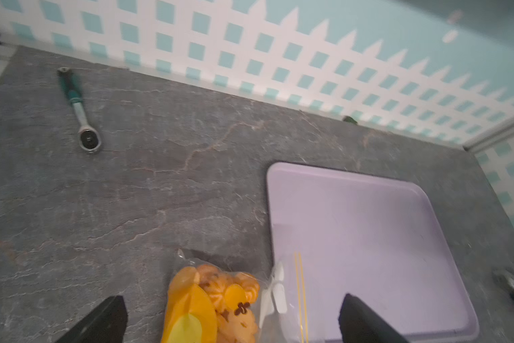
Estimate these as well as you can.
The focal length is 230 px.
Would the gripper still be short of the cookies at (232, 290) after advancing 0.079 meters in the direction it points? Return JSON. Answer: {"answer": true}
